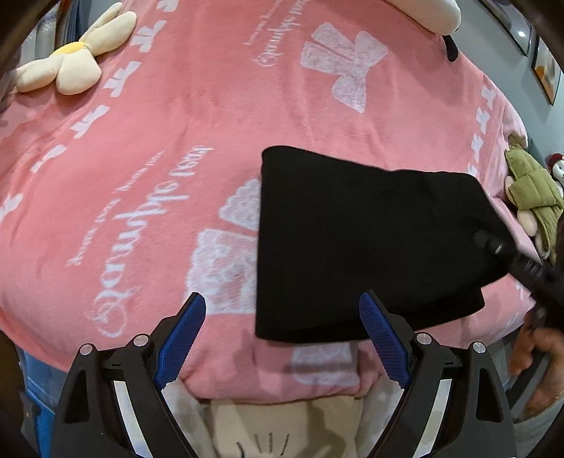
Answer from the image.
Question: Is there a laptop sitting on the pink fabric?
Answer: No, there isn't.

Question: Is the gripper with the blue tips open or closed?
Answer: Open

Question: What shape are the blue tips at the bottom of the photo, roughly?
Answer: Rectangular

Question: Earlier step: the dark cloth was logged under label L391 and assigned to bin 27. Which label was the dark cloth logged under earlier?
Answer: The dark cloth was logged under label L391.

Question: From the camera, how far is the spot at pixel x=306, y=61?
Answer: 0.399 m

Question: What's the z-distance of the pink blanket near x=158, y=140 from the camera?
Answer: 0.282 m

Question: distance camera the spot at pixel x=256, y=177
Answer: 0.283 m

